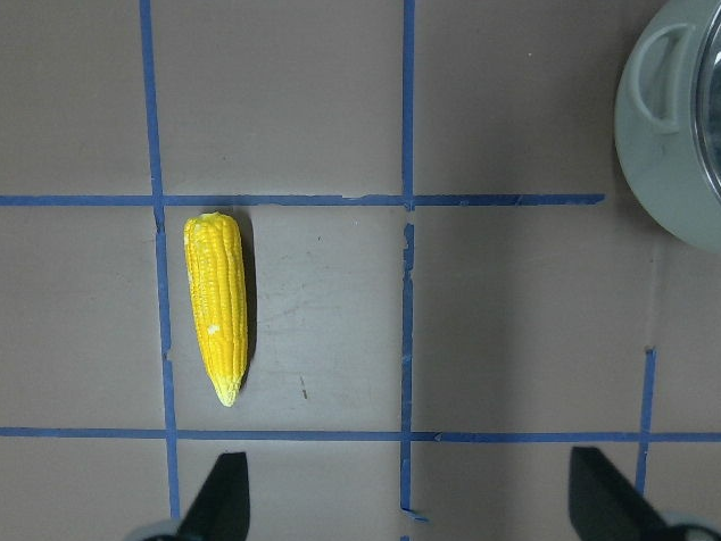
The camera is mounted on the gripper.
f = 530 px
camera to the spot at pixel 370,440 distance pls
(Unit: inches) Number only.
21

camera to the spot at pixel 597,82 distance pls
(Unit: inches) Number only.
19

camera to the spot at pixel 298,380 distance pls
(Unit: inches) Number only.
21

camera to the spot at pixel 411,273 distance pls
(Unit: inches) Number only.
20

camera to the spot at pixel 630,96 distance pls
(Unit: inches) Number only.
16

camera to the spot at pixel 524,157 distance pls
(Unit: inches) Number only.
19

